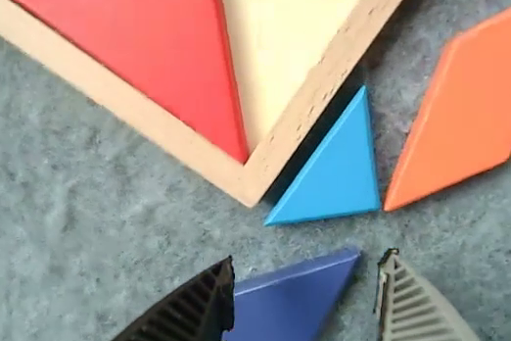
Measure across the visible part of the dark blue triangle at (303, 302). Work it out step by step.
Physical size ≈ 2.5 cm
Edge pixels: (257, 275), (328, 317)
Size in the image = √((328 - 257)² + (317 - 275)²) = 82 px
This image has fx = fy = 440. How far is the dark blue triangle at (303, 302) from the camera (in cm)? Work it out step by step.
Distance from the camera = focal length × physical size / size in the image = 440 × 2.5 / 82 = 13.4 cm
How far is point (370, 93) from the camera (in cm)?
12.6
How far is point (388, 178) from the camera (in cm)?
13.2
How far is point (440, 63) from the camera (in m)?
0.12
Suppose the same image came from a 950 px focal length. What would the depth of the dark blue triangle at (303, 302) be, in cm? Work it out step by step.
Distance from the camera = focal length × physical size / size in the image = 950 × 2.5 / 82 = 29.0 cm
